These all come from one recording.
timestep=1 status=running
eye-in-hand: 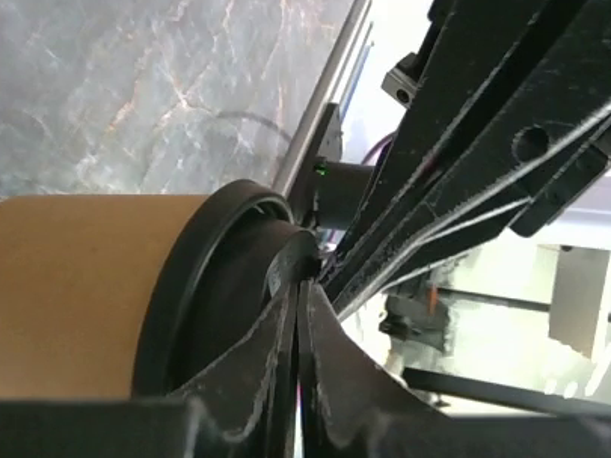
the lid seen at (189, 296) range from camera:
5.5 in
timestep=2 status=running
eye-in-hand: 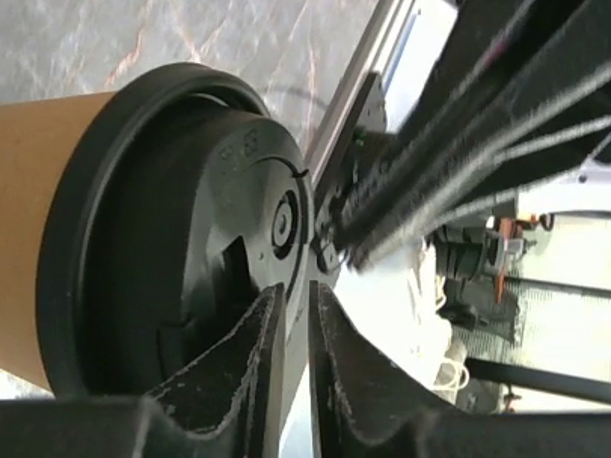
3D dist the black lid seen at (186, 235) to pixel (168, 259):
0.2 in
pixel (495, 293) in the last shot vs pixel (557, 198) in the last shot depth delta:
137.6 in
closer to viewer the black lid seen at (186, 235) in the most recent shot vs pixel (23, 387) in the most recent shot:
The black lid seen at (186, 235) in the most recent shot
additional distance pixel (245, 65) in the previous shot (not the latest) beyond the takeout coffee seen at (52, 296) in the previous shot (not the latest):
8.8 in
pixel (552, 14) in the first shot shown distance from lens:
5.5 in
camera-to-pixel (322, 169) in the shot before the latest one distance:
20.7 in
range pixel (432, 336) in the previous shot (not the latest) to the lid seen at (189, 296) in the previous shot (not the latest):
172.3 in
